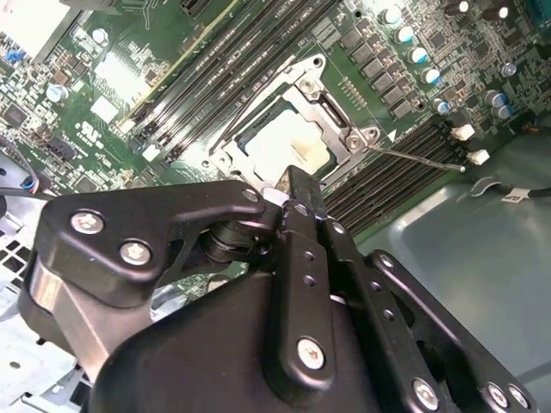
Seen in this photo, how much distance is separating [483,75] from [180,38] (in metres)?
0.180

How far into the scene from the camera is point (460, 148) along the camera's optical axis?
0.684ft

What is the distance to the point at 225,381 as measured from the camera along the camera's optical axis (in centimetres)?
5.7

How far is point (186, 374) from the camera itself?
5.5cm

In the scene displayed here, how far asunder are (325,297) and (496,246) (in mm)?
146

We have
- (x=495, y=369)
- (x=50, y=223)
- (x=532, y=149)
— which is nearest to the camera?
(x=50, y=223)

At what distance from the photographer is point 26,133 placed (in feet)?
0.722

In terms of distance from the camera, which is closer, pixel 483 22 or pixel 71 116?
pixel 483 22

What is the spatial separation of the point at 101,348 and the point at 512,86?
24.9 centimetres

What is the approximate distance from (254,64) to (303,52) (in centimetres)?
2.9

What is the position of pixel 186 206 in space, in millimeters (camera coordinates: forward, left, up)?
(91, 23, -1)

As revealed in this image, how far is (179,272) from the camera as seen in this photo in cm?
9.9

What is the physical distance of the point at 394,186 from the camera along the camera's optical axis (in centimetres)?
23.2

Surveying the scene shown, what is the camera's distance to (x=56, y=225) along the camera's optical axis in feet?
0.211

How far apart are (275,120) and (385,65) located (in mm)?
72

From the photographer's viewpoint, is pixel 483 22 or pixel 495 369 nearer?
pixel 495 369

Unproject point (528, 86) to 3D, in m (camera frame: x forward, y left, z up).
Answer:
(0.205, -0.155, 0.072)

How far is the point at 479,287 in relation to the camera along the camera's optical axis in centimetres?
17.0

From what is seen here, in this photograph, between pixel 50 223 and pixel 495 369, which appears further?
pixel 495 369

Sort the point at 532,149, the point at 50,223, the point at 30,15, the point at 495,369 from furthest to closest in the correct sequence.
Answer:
the point at 532,149 → the point at 30,15 → the point at 495,369 → the point at 50,223

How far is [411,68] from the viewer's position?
0.658ft

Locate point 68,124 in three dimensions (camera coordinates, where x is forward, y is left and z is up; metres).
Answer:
(0.217, 0.132, 0.052)
